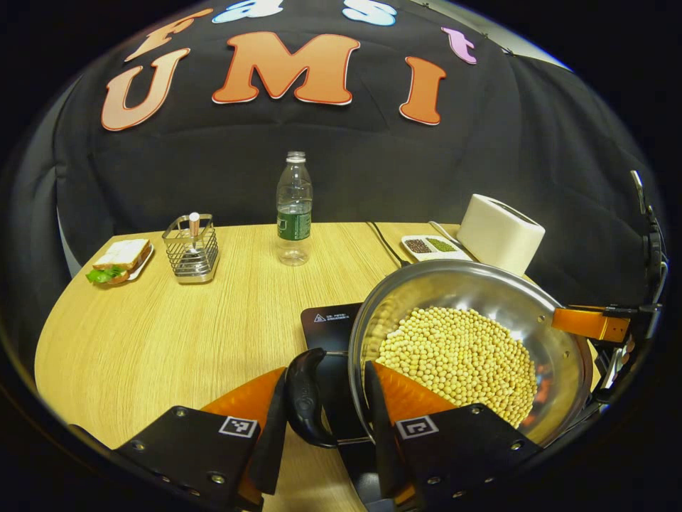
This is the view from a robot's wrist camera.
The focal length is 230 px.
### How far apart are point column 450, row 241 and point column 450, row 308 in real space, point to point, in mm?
409

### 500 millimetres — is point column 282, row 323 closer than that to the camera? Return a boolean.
true

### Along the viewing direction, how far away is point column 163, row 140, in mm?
407

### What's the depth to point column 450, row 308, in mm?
245

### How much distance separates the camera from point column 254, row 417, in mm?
68

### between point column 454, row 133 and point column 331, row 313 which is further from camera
point column 454, row 133

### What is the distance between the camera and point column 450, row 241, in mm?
593

